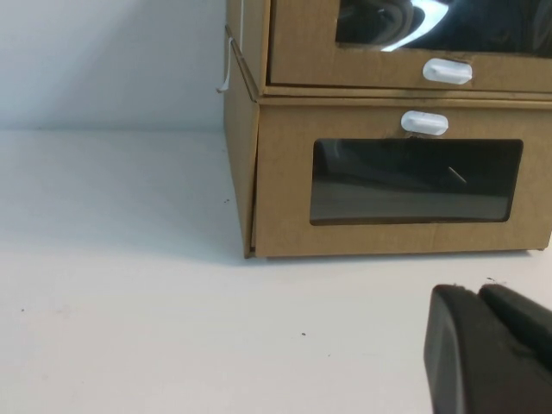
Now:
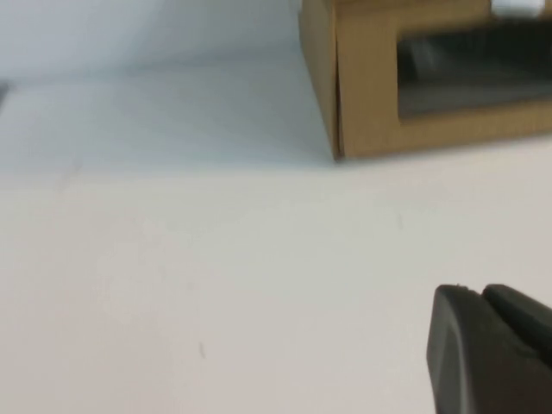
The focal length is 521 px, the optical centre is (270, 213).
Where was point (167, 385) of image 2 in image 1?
out of view
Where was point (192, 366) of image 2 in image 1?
out of view
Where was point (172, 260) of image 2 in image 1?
[58, 363]
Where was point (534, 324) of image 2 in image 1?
on the gripper
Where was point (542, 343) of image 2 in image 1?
on the gripper
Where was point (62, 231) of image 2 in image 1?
out of view
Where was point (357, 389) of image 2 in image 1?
out of view
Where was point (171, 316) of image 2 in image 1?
out of view
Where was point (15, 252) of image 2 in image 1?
out of view
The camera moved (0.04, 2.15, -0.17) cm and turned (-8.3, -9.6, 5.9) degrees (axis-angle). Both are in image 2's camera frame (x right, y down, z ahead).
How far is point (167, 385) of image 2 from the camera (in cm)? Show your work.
Match in image 1: out of view, so can't triangulate
Estimated depth ≈ 27.7 cm
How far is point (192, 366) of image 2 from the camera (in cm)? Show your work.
Match in image 1: out of view, so can't triangulate
Estimated depth ≈ 28.4 cm
